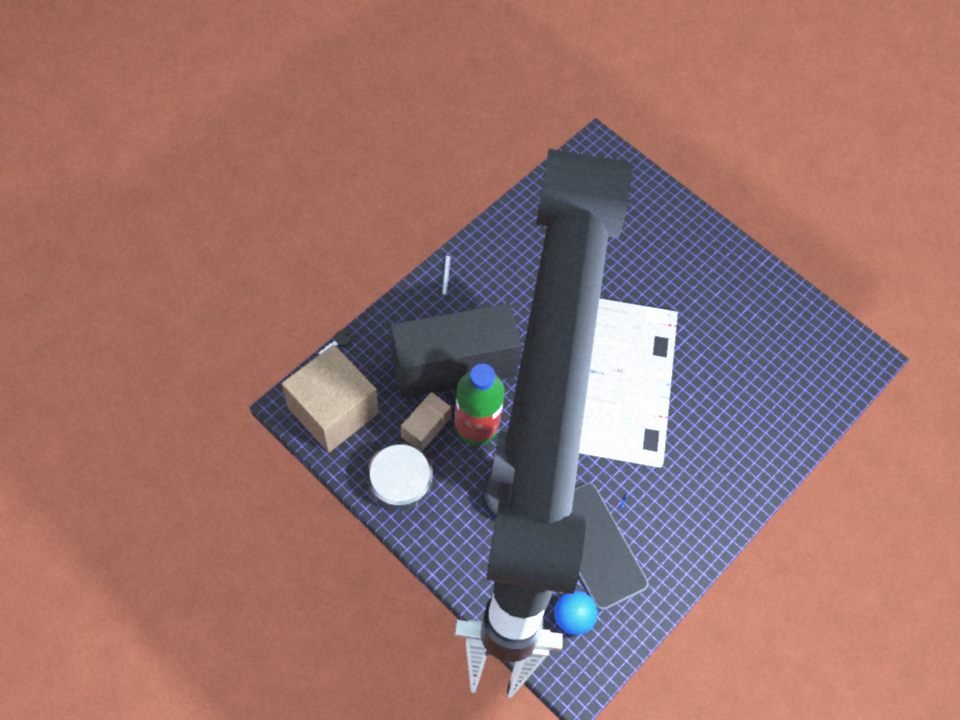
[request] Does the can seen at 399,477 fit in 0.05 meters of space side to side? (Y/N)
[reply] N
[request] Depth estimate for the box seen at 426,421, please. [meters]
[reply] 1.39
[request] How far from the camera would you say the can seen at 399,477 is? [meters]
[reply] 1.36
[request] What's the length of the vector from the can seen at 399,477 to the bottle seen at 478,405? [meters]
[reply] 0.15
